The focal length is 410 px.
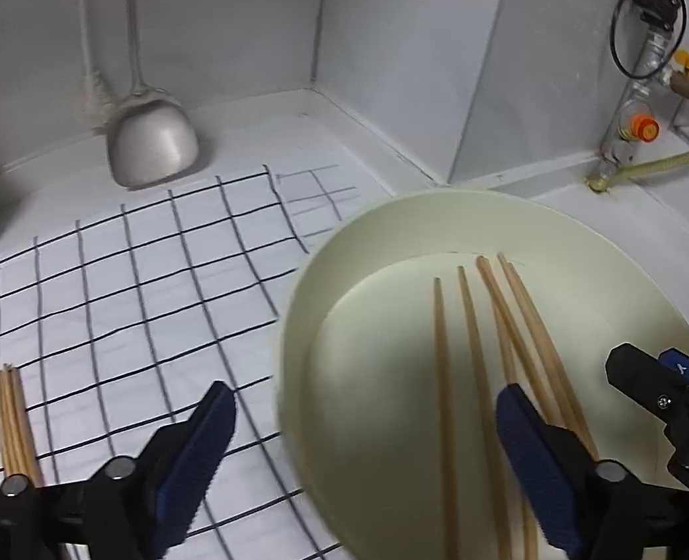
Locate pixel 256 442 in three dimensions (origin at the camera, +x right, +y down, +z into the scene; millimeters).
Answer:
(-54, 98, 229)

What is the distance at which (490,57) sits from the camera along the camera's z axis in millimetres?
268

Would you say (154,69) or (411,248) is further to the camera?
(154,69)

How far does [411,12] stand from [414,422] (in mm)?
339

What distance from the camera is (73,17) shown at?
27.4 centimetres

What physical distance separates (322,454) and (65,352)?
0.673 feet

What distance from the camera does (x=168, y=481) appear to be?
0.070 metres

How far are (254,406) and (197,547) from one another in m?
0.098

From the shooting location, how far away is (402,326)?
268 millimetres

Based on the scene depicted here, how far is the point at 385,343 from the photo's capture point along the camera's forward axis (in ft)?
0.845

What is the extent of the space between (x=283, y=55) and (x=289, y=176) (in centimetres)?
19.0

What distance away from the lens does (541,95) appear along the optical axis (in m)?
0.331

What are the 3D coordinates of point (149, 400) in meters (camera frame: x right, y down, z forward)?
(-0.128, 0.078, 0.236)

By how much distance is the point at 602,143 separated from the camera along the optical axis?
0.464 metres

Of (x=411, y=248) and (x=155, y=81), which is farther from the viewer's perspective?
(x=155, y=81)

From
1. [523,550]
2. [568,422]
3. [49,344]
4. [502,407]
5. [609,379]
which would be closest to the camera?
[502,407]

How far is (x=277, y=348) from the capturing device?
7.15 inches

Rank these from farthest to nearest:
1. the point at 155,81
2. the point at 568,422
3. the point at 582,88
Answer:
the point at 155,81 → the point at 582,88 → the point at 568,422

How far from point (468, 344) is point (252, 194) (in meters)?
0.230

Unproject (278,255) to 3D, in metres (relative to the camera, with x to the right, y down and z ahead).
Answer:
(-0.054, -0.020, 0.330)

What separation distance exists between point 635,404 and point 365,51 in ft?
1.379

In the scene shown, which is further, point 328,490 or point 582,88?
point 582,88

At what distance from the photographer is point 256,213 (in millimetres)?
353
